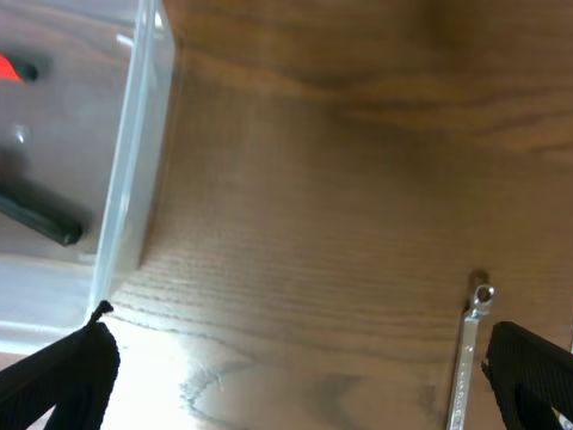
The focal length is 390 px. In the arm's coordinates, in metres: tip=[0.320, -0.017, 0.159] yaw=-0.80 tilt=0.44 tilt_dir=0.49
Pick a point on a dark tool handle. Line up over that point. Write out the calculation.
Dark tool handle: at (51, 222)
Where the gripper would land: (266, 263)
Gap right in the image ≈ -0.132 m
Gap up in the image ≈ 0.028 m
Image right, in the arm's axes = (cos(yaw), sin(yaw)) = (cos(-0.80), sin(-0.80)) = (0.697, -0.717)
Image up, in the arm's axes = (-sin(yaw), cos(yaw)) = (0.717, 0.697)
Move = gap right × image right + gap up × image up = -0.132 × (0.697, -0.717) + 0.028 × (0.717, 0.697) = (-0.072, 0.114) m
Target = tip + move = (0.320, -0.017) + (-0.072, 0.114) = (0.248, 0.097) m
Length of the move = √((-0.072)² + 0.114²) = 0.135 m
Already lined up (within 0.02 m)? 0.135 ≥ 0.02, so no
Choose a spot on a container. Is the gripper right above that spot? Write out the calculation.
Container: at (13, 288)
Where the gripper would land: (266, 263)
Gap right in the image ≈ -0.162 m
Gap up in the image ≈ -0.016 m
Image right, in the arm's axes = (cos(yaw), sin(yaw)) = (cos(-0.80), sin(-0.80)) = (0.697, -0.717)
Image up, in the arm's axes = (-sin(yaw), cos(yaw)) = (0.717, 0.697)
Move = gap right × image right + gap up × image up = -0.162 × (0.697, -0.717) + (-0.016) × (0.717, 0.697) = (-0.124, 0.105) m
Target = tip + move = (0.320, -0.017) + (-0.124, 0.105) = (0.196, 0.088) m
Length of the move = √((-0.124)² + 0.105²) = 0.162 m
Lined up (within 0.02 m)? 0.162 ≥ 0.02, so no
